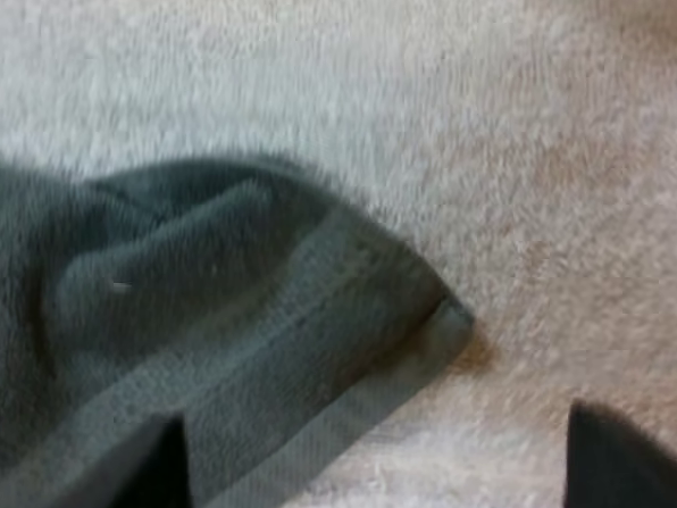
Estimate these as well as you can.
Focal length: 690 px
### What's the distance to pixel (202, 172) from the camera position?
roughly 10.7 inches

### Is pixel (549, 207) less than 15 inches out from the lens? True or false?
true

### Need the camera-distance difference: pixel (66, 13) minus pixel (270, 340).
roughly 1.7 inches

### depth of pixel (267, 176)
roughly 10.6 inches

